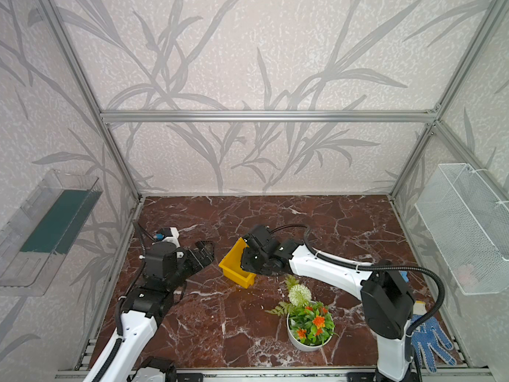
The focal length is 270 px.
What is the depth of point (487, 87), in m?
0.786
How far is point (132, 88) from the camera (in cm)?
90.8
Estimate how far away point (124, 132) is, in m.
1.026
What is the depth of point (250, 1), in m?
0.735
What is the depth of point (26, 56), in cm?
68.2
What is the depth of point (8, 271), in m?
0.626
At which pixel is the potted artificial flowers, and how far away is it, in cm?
(311, 322), 68.5 cm
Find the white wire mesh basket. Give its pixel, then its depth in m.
(484, 255), 0.779 m
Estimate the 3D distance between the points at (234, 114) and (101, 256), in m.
0.720
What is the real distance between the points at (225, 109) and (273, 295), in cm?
67.8
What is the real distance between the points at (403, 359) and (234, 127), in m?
0.880
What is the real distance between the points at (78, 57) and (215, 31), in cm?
42.6
